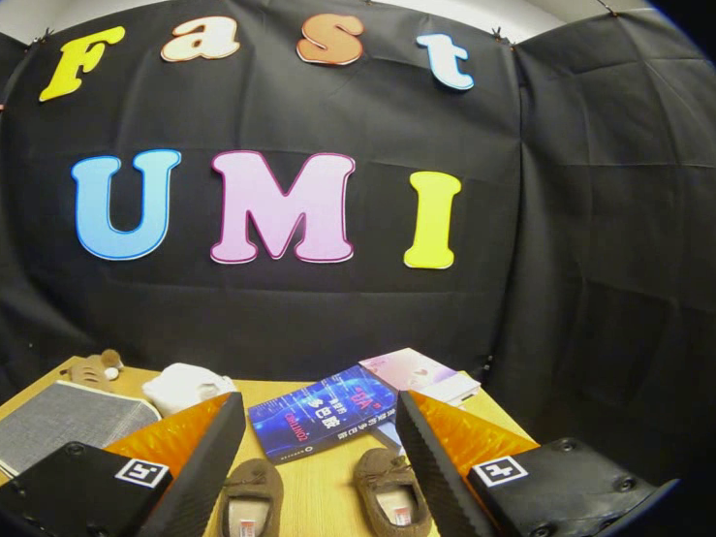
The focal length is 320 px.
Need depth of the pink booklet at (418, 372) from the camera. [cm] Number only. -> 65.5
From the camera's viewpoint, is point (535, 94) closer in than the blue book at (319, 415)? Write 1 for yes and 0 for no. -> 0
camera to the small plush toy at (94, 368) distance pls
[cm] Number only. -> 53.4
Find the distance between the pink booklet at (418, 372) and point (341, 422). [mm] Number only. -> 227
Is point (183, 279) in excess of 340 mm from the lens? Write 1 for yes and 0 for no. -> 1
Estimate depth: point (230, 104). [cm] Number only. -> 68.4
